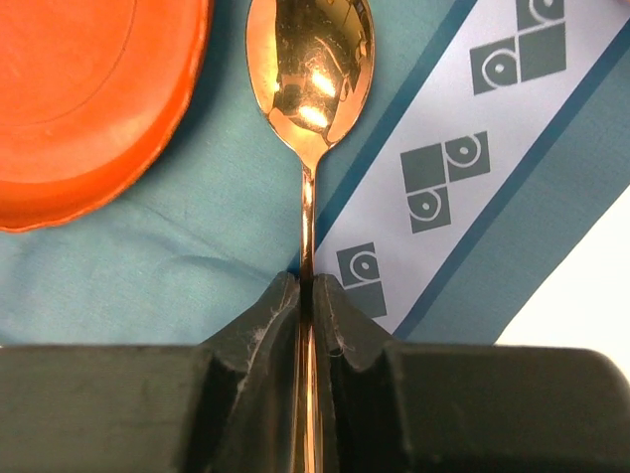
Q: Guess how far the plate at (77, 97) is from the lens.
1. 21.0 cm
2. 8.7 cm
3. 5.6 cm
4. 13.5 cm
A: 4.
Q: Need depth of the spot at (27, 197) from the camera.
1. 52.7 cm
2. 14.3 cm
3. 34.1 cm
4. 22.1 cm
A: 2.
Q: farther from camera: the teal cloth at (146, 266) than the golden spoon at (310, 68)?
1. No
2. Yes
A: 2.
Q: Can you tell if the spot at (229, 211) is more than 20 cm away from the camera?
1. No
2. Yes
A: 1.
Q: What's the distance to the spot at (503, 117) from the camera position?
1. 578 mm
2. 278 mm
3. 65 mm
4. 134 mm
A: 4.
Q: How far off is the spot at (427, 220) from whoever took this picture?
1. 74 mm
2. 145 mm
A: 2.
